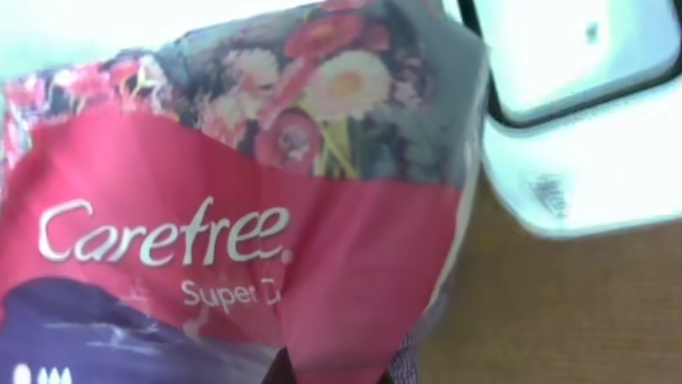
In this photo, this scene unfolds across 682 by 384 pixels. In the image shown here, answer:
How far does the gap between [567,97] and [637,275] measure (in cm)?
8.5

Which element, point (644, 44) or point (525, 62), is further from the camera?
point (525, 62)

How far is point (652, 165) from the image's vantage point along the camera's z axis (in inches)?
6.78

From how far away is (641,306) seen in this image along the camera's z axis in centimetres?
20.2

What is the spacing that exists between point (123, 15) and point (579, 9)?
0.938ft

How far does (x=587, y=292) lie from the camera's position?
217mm

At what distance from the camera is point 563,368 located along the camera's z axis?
0.214m

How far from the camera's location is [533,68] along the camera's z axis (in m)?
0.189

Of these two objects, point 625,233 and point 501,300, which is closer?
point 625,233

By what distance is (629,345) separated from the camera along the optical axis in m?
0.200

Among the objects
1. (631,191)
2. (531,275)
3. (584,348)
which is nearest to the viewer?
(631,191)

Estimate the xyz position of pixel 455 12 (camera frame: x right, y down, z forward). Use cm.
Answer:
(4.8, -7.6, 20.9)

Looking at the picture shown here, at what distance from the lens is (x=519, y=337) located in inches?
9.04

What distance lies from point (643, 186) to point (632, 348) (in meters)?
0.067

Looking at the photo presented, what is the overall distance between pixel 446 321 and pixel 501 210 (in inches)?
2.52

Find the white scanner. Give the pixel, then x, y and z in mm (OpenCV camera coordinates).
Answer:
(620,91), at (95, -34, 169)

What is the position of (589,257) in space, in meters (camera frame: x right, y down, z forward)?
(0.111, 0.029, 0.221)

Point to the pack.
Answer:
[197,227]

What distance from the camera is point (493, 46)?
19.9 centimetres
